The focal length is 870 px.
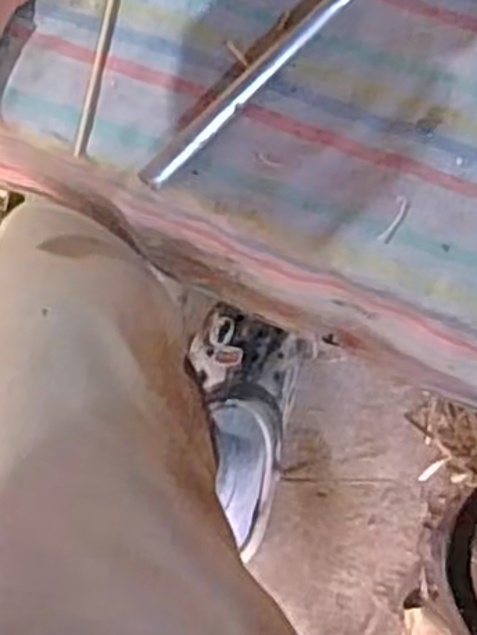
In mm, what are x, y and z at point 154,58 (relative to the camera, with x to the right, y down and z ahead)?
(-42, -129, 423)

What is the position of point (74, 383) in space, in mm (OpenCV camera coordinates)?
(-78, 29, 435)

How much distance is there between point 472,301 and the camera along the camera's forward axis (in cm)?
38.6

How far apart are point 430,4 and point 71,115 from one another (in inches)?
7.40

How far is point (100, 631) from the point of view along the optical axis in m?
0.416

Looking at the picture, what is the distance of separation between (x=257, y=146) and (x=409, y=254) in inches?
3.50

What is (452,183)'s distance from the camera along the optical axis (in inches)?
15.66

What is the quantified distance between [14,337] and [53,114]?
0.111m

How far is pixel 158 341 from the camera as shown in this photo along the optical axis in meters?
0.479

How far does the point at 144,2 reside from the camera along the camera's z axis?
0.428 metres

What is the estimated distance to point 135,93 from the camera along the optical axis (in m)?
0.419

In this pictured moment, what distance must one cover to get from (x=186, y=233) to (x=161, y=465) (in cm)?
11.3

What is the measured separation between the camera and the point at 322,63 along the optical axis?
413 millimetres

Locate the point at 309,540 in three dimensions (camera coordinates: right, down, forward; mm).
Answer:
(71, 210, 898)

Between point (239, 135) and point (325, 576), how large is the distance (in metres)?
0.587

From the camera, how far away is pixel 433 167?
400mm

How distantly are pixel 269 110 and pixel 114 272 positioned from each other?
123mm

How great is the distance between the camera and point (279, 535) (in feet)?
2.953
